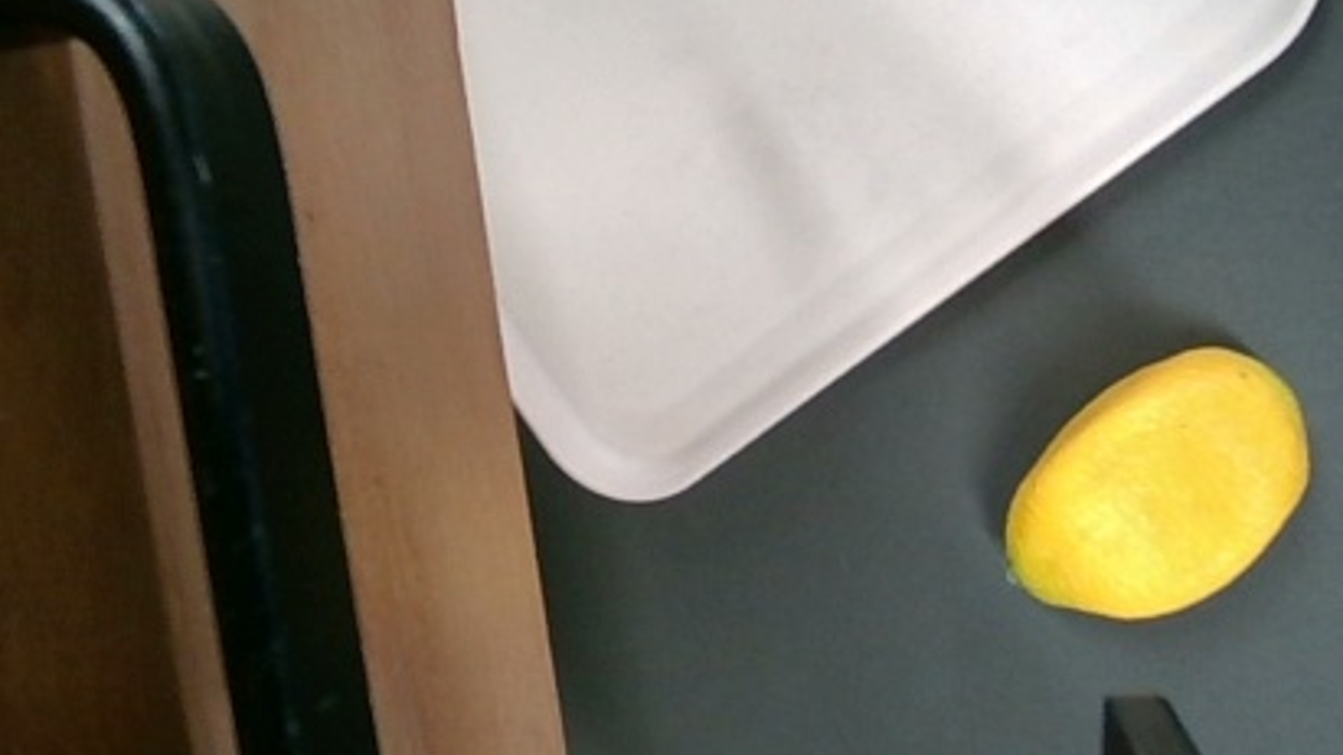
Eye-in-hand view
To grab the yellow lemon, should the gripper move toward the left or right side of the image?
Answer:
right
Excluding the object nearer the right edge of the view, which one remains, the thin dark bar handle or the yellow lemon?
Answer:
the thin dark bar handle
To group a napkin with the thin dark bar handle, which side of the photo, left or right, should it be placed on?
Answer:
left
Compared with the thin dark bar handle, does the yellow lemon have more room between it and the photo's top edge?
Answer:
yes
